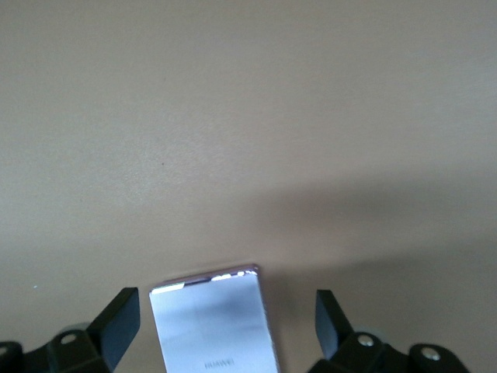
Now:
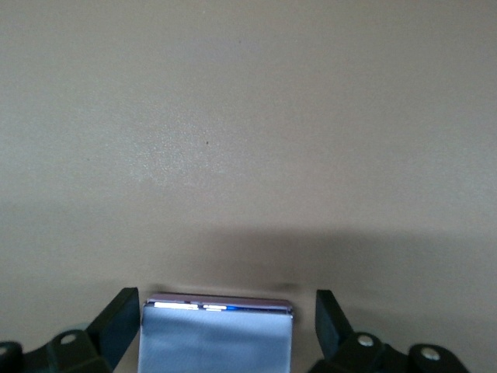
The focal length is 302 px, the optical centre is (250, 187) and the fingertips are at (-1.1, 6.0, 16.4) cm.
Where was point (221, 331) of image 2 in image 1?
[210, 300]
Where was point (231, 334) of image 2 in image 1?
[217, 298]
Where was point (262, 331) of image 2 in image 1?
[238, 291]
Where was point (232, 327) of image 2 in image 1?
[217, 294]
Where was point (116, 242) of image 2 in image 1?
[120, 255]
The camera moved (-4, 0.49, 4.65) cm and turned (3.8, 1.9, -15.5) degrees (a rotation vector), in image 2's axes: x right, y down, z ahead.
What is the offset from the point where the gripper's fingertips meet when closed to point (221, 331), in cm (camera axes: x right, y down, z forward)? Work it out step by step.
In image 1: (210, 300)
Lens distortion: small
Corrected for the turn = (210, 300) rotated by (-3.8, -1.9, 15.5) degrees = (166, 307)
Shift in x = 166 - 221 = -55 px
Pixels from centre = 166 - 250 = -84 px
Depth = (focal length * move right - pixels from centre * move ahead) / shift = (302 * (-4) - (-84) * 4.65) / (-55) = (-1208 - (-390.6)) / (-55) = -817.4 / (-55) = 14.9 cm
Right of the camera = (x - centre x) * depth / focal length = (221 - 250) * 14.9 / 302 = -1.4 cm
Down from the camera = (y - centre y) * depth / focal length = (331 - 187) * 14.9 / 302 = 7.1 cm
From the fingertips = (right, down, depth) - fingertips = (-1.4, 7.1, 14.9) - (-1.1, 6.0, 16.4) = (-0.3, 1.1, -1.5) cm
Would closing now pinch that exact spot? yes
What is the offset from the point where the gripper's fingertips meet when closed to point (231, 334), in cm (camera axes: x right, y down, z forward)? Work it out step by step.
In image 1: (217, 298)
Lens distortion: small
Corrected for the turn = (217, 298) rotated by (-3.8, -1.9, 15.5) degrees = (174, 307)
Shift in x = 174 - 231 = -57 px
Pixels from centre = 174 - 250 = -76 px
Depth = (focal length * move right - pixels from centre * move ahead) / shift = (302 * (-4) - (-76) * 4.65) / (-57) = (-1208 - (-353.4)) / (-57) = -854.6 / (-57) = 15.0 cm
Right of the camera = (x - centre x) * depth / focal length = (231 - 250) * 15.0 / 302 = -0.9 cm
Down from the camera = (y - centre y) * depth / focal length = (334 - 187) * 15.0 / 302 = 7.3 cm
From the fingertips = (right, down, depth) - fingertips = (-0.9, 7.3, 15.0) - (-1.1, 6.0, 16.4) = (0.2, 1.3, -1.4) cm
Would closing now pinch that exact spot? maybe
